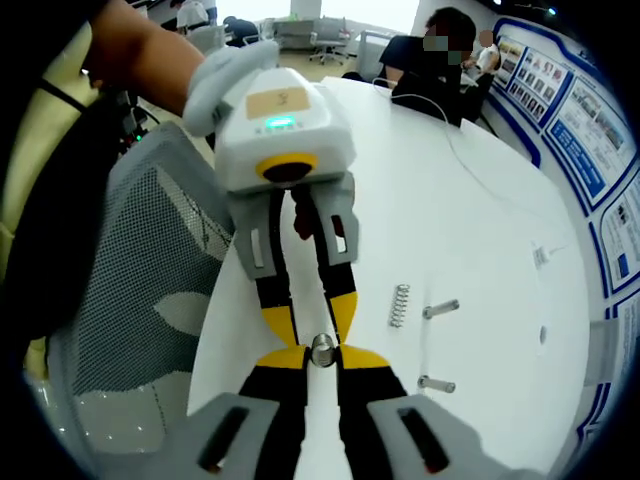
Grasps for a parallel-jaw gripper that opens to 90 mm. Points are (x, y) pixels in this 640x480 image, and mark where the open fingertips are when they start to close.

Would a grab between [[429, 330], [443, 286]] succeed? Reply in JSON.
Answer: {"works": true}

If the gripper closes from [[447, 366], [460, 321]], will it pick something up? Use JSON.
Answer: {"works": false, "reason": "misses"}

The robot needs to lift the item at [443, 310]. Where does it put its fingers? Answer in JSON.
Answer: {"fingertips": [[428, 302], [451, 315]]}

